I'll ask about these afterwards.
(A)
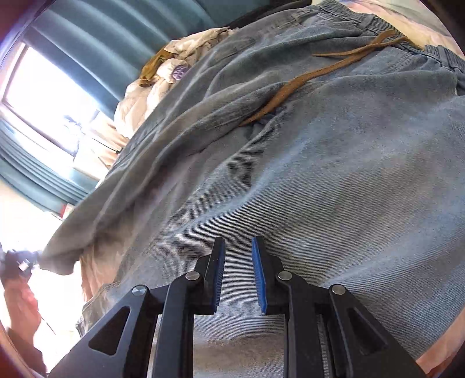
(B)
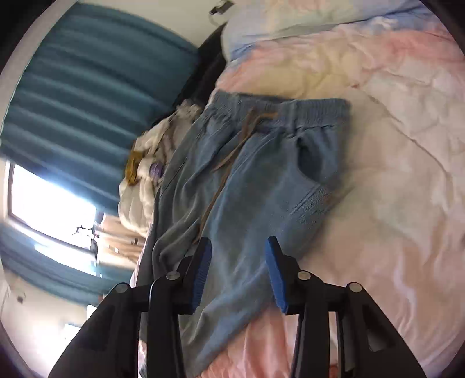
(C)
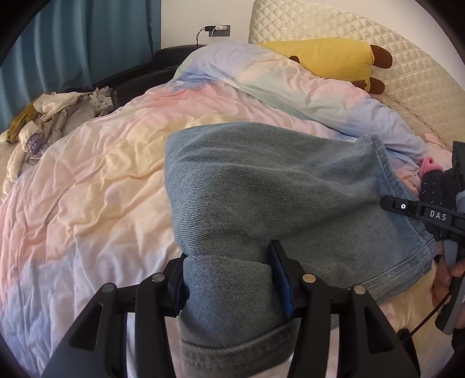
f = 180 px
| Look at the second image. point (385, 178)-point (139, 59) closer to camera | point (385, 178) |
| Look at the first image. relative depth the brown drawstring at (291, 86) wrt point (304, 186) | 4cm |
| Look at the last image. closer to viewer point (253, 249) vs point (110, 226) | point (253, 249) |
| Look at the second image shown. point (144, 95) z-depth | 114cm |
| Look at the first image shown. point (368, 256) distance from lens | 9cm |
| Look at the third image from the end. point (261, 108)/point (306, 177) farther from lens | point (261, 108) |
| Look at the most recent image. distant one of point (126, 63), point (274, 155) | point (126, 63) |
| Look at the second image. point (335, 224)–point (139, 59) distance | 174cm |
